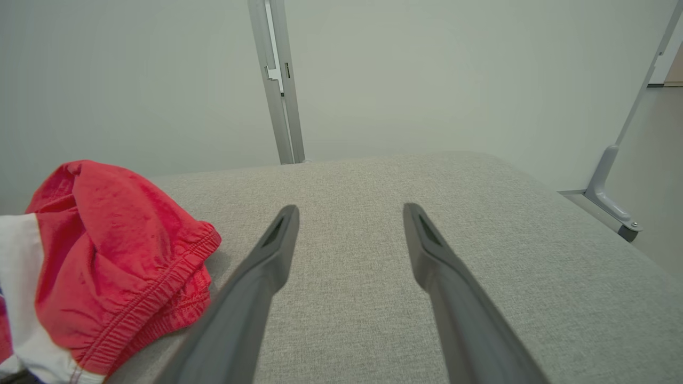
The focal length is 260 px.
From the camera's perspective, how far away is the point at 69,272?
171mm

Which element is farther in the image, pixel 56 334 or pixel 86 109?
pixel 86 109

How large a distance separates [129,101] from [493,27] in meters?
0.921

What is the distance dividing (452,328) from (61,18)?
918 millimetres

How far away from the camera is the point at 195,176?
0.445 m

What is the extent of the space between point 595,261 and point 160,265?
0.381m

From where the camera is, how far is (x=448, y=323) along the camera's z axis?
0.214 feet

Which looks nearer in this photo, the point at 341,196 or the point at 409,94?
the point at 341,196

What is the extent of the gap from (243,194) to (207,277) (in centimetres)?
16.8

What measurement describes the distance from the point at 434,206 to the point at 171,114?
2.277 ft

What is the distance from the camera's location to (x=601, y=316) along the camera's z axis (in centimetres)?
19.5

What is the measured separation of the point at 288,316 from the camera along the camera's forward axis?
21.0 cm

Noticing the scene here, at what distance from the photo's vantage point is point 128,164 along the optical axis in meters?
0.735

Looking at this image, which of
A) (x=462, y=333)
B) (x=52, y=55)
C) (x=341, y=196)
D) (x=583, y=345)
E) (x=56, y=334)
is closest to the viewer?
(x=462, y=333)

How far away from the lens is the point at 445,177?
392 millimetres

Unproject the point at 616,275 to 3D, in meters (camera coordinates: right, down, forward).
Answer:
(0.250, 0.076, 0.227)

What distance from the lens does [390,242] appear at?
0.896 ft

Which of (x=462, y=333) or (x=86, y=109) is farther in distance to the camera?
(x=86, y=109)

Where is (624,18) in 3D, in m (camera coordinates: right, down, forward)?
(0.707, -0.432, 0.600)

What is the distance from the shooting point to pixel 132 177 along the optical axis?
0.758ft

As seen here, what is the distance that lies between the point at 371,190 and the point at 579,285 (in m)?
0.234

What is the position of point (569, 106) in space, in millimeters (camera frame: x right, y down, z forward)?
(648, -242, 720)

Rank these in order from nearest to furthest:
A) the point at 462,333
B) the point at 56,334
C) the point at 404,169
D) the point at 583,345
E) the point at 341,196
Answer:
1. the point at 462,333
2. the point at 56,334
3. the point at 583,345
4. the point at 341,196
5. the point at 404,169
